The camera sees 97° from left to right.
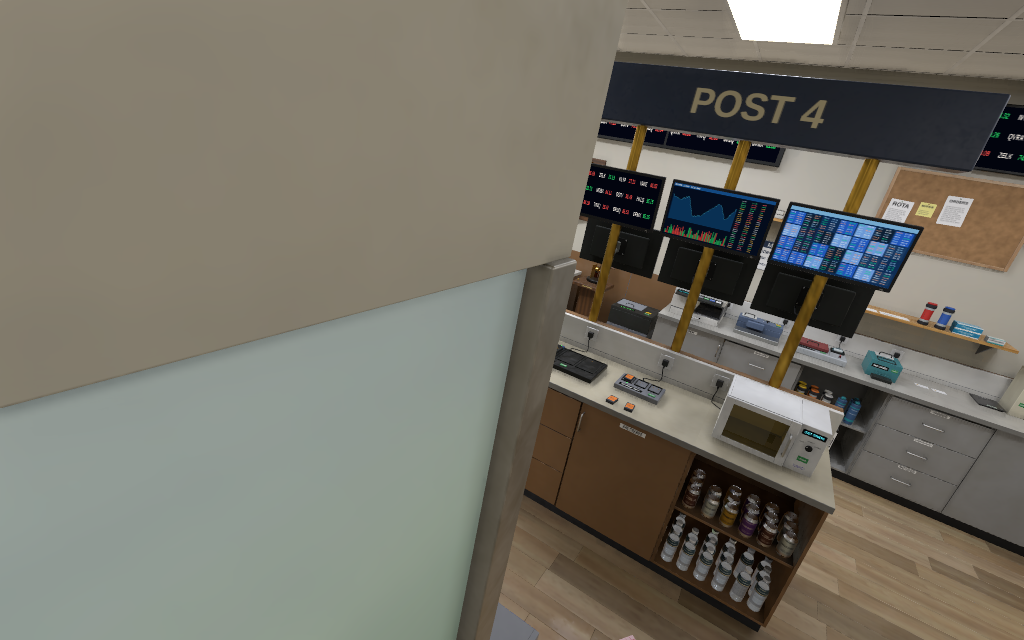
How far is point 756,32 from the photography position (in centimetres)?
302.3

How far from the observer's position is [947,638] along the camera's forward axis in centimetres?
250.7

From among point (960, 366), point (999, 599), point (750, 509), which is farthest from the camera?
point (960, 366)

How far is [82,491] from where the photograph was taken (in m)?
0.189

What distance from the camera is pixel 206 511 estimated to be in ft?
0.794

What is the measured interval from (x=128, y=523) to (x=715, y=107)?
271.3 cm

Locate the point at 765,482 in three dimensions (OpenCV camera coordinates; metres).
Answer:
(1.158, 0.742, 2.070)

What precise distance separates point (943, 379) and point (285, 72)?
5.023m

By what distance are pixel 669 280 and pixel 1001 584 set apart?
2964 mm

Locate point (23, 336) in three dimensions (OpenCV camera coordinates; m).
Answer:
(-0.154, 0.005, 0.143)

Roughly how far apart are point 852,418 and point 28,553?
455.9 centimetres

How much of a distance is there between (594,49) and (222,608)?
19.31 inches

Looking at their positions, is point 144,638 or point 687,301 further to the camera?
point 687,301

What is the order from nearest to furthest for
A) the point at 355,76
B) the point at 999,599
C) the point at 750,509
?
the point at 355,76 < the point at 750,509 < the point at 999,599

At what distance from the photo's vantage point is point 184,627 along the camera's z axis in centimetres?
25.5

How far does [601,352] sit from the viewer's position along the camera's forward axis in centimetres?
299.9

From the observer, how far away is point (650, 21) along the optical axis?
335.0 centimetres

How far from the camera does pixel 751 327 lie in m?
3.994

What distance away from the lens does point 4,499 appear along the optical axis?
168mm

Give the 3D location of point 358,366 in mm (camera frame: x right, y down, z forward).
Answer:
(-103, 31, 304)

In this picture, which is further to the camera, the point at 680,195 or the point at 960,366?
the point at 960,366

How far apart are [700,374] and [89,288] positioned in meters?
2.857

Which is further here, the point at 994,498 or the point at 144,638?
the point at 994,498
